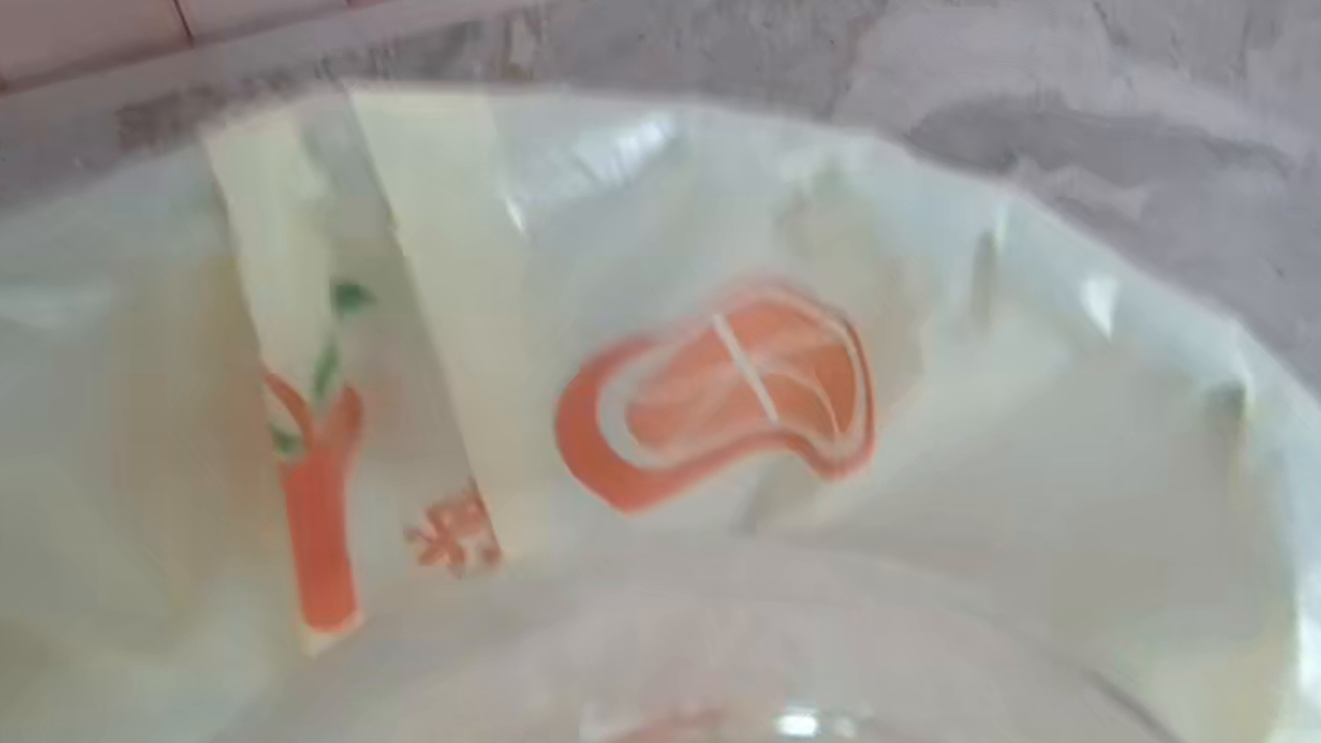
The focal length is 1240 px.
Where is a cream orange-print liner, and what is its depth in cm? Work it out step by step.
Location: (725, 385)
Edges: (555, 419), (867, 369)
Apparent size = sqrt((867 - 555)**2 + (419 - 369)**2) = 316 px
Physical size ~ 4.5 cm
Depth = focal length * physical size / apparent size = 1240 * 4.5 / 316 = 17.7 cm
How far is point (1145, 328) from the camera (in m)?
0.15
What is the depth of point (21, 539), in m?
0.15
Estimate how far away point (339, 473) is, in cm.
17.2
